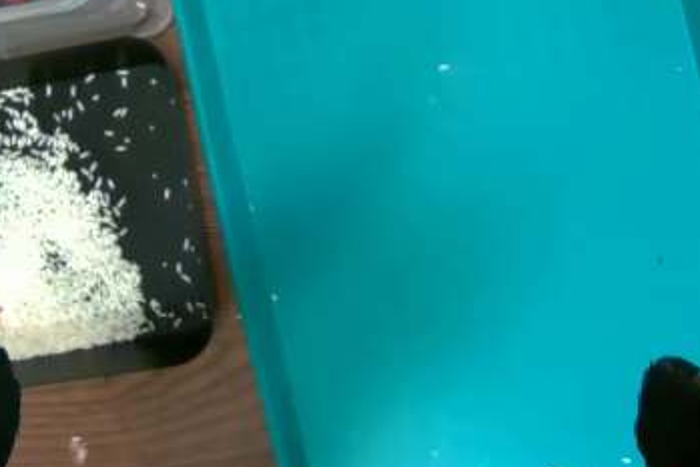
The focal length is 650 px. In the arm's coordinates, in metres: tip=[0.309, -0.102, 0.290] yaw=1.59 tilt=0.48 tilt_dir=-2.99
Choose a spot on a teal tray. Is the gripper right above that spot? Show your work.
Teal tray: at (490, 193)
Spot straight below the gripper: (362, 218)
Error right in the picture ~ 0.075 m
Error up in the picture ~ 0.016 m
Picture right, in the arm's axes = (cos(yaw), sin(yaw)) = (cos(1.59), sin(1.59)) = (-0.019, 1.000)
Picture up, in the arm's axes = (-sin(yaw), cos(yaw)) = (-1.000, -0.019)
Move = error right * picture right + error up * picture up = 0.075 * (-0.019, 1.000) + 0.016 * (-1.000, -0.019) = (-0.017, 0.075) m
Target = tip + move = (0.309, -0.102) + (-0.017, 0.075) = (0.292, -0.027) m
Length of the move = sqrt((-0.017)**2 + 0.075**2) = 0.077 m
Lined up (within 0.02 m)? 0.077 >= 0.02, so no
